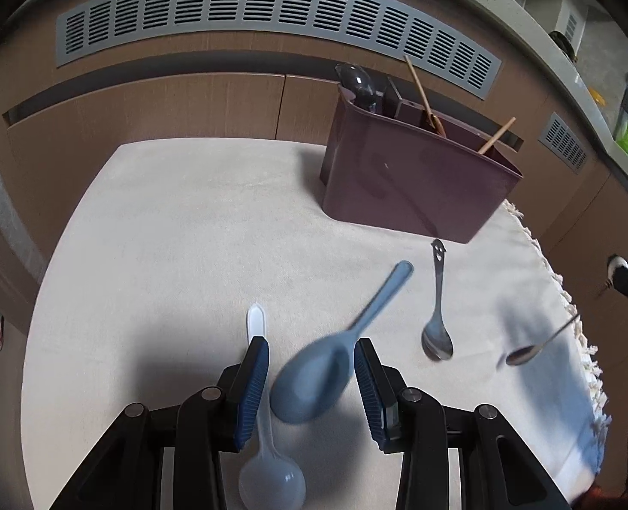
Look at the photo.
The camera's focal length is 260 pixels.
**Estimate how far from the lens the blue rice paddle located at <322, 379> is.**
5.3 inches.

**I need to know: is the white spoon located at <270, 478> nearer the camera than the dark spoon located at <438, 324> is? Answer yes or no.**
Yes.

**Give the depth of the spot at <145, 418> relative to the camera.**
2.2 inches.

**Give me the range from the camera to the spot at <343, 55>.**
9.4 inches.

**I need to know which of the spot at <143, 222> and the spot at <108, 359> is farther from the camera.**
The spot at <143, 222>.

